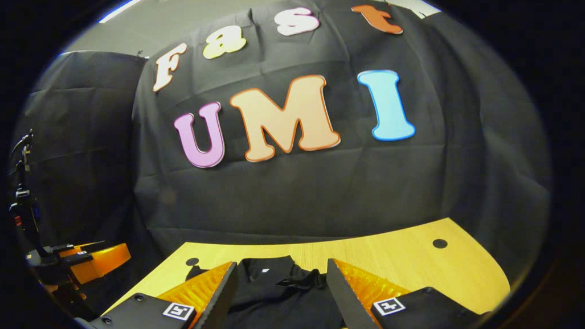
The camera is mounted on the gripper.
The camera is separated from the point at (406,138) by 60.0 cm.
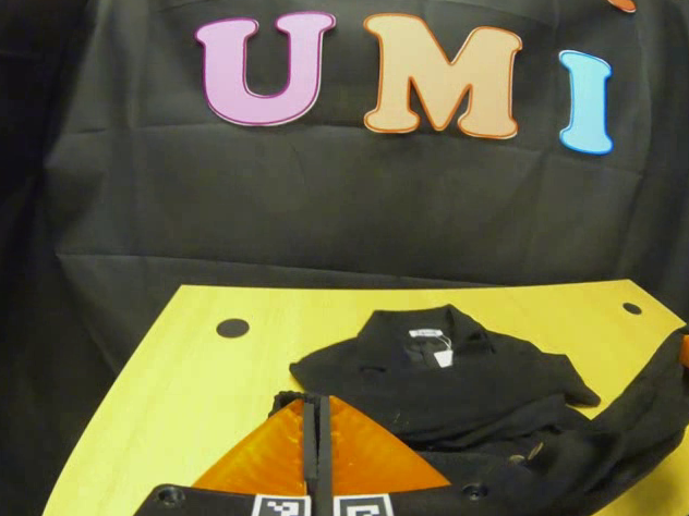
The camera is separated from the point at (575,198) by 67.6 cm.
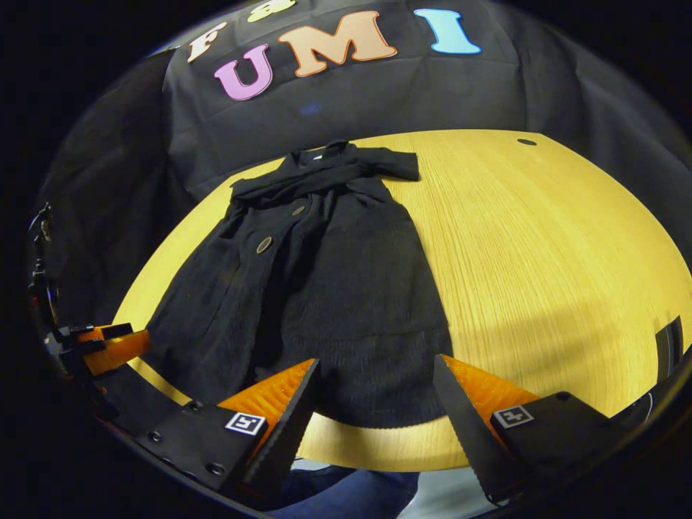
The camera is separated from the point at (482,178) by 31.5 cm.
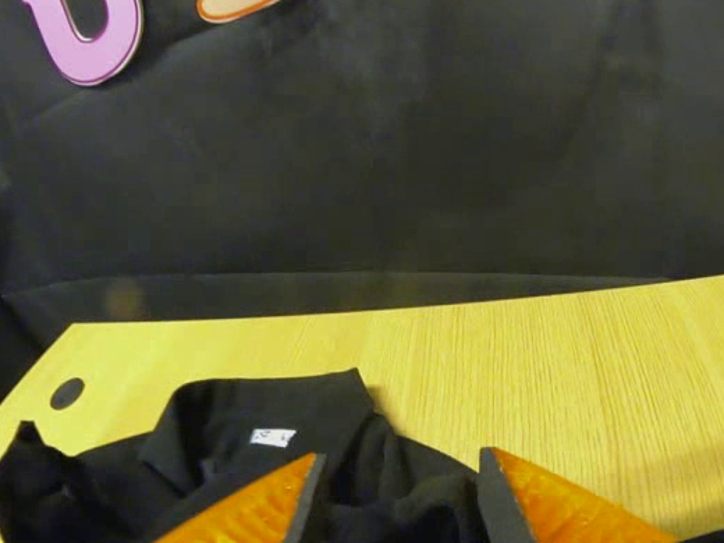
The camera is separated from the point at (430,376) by 30.0 cm.
